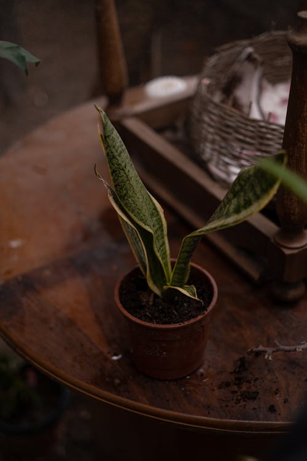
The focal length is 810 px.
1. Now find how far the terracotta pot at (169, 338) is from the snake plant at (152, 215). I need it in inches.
5.7
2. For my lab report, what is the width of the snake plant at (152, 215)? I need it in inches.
8.2
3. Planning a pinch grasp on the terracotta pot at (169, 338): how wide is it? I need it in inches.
4.9
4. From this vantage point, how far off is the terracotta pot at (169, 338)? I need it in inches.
36.6
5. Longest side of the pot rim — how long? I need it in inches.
4.4
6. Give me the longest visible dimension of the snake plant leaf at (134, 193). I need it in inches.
8.4
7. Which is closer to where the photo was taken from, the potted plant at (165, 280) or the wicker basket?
potted plant
